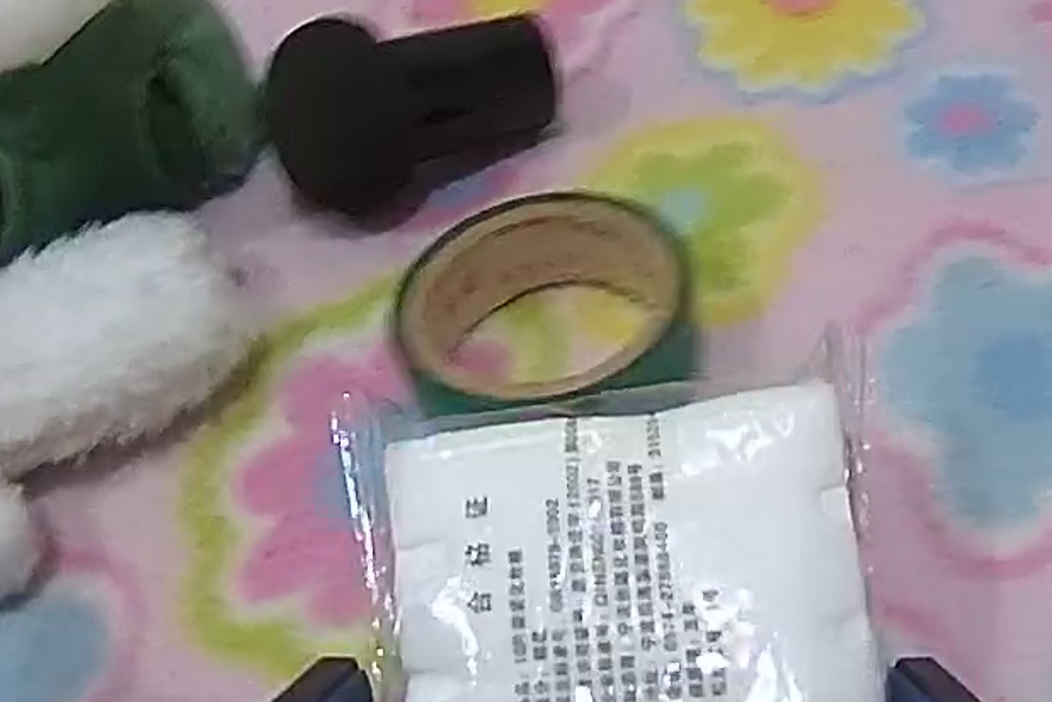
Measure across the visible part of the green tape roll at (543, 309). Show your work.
Real size ≈ 4.8 cm
Edges: (390, 327), (690, 274)
Size in pixels = √((690 − 390)² + (327 − 274)²) = 305 px
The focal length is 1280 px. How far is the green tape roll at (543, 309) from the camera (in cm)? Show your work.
Depth = focal length × real size ÷ size in pixels = 1280 × 4.8 ÷ 305 = 20.1 cm
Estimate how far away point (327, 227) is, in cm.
24.2
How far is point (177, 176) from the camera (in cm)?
24.0
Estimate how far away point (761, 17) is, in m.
0.266
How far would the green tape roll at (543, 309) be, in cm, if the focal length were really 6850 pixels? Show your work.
Depth = focal length × real size ÷ size in pixels = 6850 × 4.8 ÷ 305 = 107.8 cm
